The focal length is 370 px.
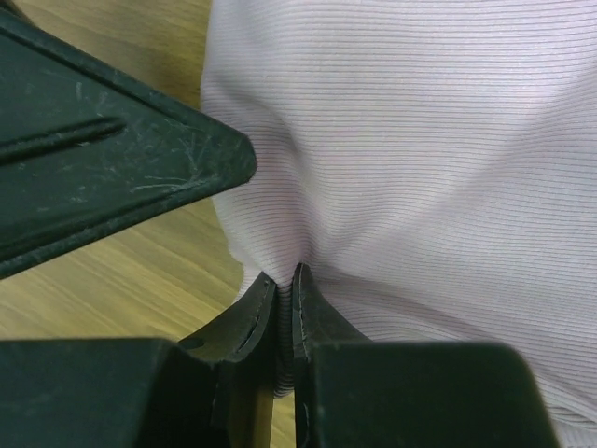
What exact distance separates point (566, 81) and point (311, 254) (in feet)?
0.342

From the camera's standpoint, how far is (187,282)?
194 mm

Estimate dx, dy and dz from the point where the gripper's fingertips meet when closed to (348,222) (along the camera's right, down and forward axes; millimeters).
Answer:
(24, -21, -2)

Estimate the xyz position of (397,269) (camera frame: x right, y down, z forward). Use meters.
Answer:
(0.038, 0.017, 0.145)

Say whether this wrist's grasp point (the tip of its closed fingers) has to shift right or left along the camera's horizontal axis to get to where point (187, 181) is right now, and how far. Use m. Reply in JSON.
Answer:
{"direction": "left", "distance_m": 0.024}

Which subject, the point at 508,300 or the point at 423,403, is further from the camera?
the point at 508,300

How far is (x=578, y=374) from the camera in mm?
129

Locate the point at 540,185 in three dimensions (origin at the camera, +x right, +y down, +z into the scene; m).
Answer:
(0.080, -0.014, 0.122)

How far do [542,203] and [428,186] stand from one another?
37 millimetres

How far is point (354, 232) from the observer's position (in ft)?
0.485

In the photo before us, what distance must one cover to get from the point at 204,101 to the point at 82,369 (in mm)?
148

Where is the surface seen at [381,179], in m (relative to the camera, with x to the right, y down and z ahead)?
(0.031, -0.018, 0.138)

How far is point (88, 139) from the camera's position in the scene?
85 millimetres

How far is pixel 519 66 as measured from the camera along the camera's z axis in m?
0.114

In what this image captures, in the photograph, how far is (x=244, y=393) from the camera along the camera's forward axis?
60 millimetres

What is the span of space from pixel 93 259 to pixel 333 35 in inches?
7.34

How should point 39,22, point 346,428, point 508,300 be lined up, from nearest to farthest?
point 346,428, point 508,300, point 39,22

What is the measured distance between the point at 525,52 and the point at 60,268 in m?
0.269

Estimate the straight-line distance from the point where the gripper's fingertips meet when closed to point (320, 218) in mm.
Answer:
26

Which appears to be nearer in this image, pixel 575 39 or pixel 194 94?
pixel 575 39

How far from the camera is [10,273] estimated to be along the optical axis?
0.078 m

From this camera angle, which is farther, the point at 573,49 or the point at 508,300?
the point at 508,300

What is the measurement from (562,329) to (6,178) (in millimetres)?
171

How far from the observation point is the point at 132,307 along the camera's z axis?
0.709ft

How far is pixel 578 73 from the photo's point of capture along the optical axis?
0.109 metres

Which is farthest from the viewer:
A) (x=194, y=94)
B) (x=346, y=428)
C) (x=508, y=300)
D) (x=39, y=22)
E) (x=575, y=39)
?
(x=39, y=22)

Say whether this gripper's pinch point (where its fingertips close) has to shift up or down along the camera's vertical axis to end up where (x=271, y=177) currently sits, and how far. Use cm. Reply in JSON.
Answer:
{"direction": "up", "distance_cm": 3.9}
